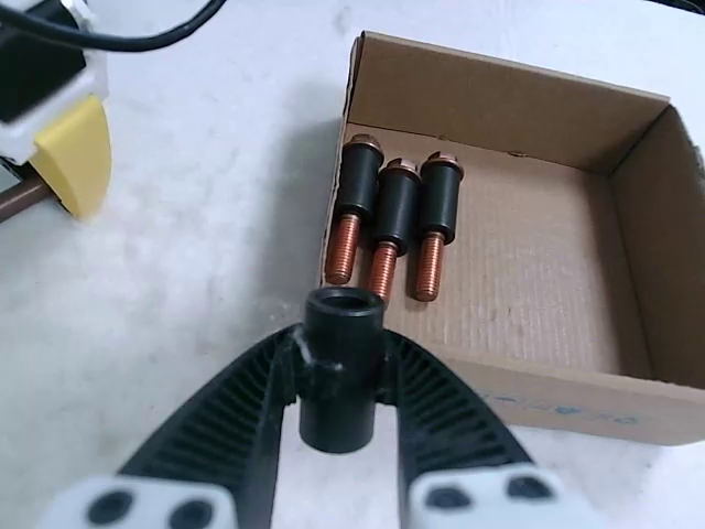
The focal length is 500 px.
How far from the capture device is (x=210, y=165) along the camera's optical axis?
0.222 m

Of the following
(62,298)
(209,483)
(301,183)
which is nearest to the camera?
(209,483)

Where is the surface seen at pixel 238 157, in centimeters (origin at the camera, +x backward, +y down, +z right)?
(-22.7, -4.9, -5.7)

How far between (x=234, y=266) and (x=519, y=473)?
14.6 centimetres

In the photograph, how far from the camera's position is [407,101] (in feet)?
0.762

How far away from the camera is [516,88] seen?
22.2 centimetres

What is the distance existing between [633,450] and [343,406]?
0.437ft

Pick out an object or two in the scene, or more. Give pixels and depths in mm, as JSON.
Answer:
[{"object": "cardboard box", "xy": [496, 101], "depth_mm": 229}, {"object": "black sleeve", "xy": [339, 386], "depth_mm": 116}]

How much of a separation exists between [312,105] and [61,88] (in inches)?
4.84

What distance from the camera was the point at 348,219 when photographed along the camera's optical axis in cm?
20.4

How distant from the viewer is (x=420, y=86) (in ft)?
0.739

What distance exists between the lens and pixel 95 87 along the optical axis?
165mm

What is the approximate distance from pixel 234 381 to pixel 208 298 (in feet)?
0.299

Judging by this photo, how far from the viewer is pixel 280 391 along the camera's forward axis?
11.1 cm

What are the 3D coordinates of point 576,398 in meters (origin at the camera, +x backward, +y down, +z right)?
(-0.160, 0.043, 0.068)

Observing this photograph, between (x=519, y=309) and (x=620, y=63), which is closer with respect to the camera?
(x=519, y=309)

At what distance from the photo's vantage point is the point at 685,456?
0.190m

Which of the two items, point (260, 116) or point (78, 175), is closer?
point (78, 175)
